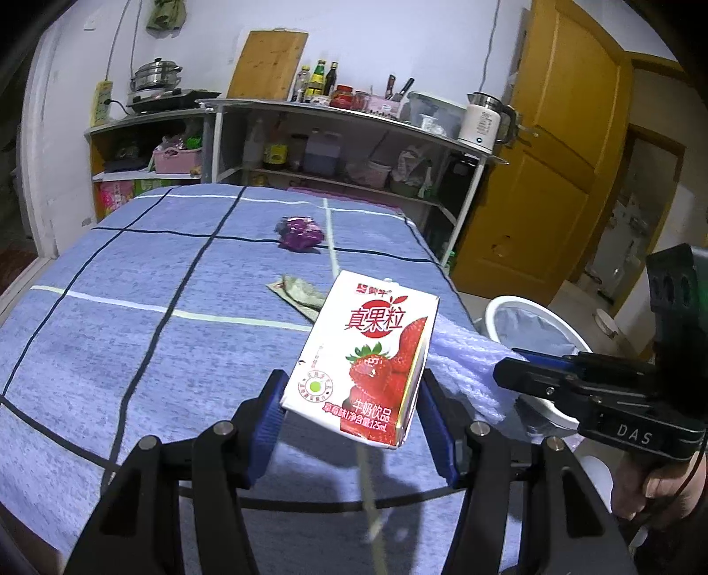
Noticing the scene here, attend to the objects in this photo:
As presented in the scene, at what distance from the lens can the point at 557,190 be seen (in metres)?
0.98

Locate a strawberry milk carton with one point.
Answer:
(367,363)

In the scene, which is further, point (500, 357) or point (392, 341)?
point (500, 357)

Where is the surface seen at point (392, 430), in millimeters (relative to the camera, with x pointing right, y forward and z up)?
(17, 97, -49)

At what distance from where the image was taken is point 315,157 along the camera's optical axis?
3.599ft

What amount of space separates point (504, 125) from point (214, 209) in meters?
1.05

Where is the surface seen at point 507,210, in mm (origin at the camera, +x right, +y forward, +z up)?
(747, 1084, 446)

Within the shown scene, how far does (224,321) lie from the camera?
0.23m

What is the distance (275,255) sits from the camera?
0.32 meters

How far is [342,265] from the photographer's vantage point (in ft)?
1.09

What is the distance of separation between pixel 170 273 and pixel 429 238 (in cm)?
132.0

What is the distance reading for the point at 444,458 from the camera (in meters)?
0.07

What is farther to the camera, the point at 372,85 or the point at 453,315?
the point at 372,85

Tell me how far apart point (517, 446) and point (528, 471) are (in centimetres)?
1.0

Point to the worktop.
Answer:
[111,336]

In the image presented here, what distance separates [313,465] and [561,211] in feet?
5.12

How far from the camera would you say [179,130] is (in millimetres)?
799

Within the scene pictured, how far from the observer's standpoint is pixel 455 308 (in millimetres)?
316

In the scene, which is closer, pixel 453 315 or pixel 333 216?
pixel 453 315
